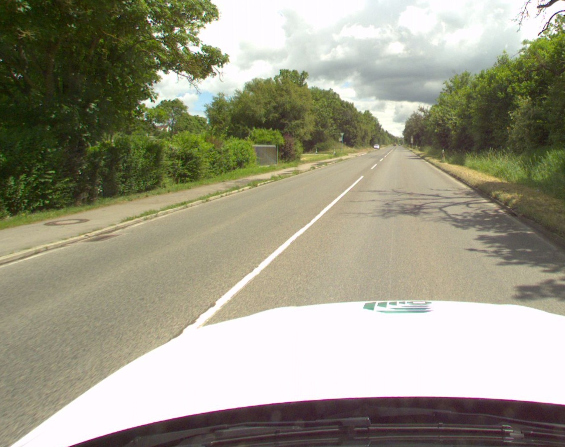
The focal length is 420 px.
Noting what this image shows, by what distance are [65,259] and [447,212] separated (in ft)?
22.5

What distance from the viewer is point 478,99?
90.9 ft

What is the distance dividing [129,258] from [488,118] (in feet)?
92.0

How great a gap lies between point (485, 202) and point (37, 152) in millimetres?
11783

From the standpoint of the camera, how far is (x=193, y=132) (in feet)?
69.9

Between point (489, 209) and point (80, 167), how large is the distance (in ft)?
40.0

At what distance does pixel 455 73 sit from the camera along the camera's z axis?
40336mm

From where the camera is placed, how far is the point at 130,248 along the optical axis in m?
8.04

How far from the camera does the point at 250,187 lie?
18.1m

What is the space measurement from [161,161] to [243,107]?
2108cm

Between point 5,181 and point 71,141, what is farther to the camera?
point 71,141

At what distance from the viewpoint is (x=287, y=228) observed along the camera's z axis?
8.27 m

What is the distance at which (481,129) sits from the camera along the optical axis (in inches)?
1152

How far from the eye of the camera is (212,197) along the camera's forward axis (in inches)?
590

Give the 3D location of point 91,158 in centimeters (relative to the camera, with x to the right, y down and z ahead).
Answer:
(-590, -220, 1544)

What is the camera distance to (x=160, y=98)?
52.3 feet

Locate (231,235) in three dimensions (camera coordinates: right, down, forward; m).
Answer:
(-0.81, 0.17, 8.19)

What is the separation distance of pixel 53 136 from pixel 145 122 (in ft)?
58.8

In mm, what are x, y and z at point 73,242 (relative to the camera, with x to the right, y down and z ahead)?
(-3643, 233, 9164)

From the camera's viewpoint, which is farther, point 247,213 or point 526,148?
point 526,148

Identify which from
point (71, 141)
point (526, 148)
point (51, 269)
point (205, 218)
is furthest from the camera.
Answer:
point (526, 148)

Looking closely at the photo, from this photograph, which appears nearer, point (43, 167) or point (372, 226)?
point (372, 226)

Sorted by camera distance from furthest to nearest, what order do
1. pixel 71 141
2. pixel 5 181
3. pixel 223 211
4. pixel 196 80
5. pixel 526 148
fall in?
pixel 526 148, pixel 196 80, pixel 71 141, pixel 5 181, pixel 223 211
